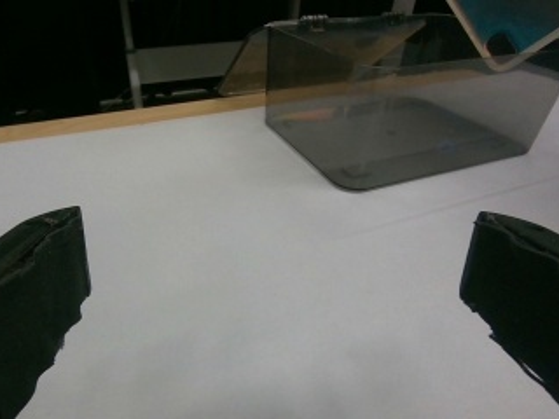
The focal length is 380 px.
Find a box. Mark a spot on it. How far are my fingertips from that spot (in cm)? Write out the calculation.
Where the fingertips would meet: pixel (271, 235), depth ≈ 11.4 cm
Box: pixel (397, 109), depth ≈ 26.8 cm
Ahead = object depth - fingertip depth = 26.8 - 11.4 = 15.4 cm
Right of the fingertips ≈ 10.2 cm
Down from the fingertips ≈ -7.9 cm
Distance = sqrt(ahead^2 + right^2 + down^2) = sqrt(15.4^2 + 10.2^2 + (-7.9)^2) = 20.1 cm
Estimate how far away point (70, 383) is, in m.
0.173
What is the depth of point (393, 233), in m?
0.265
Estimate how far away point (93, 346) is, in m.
0.189
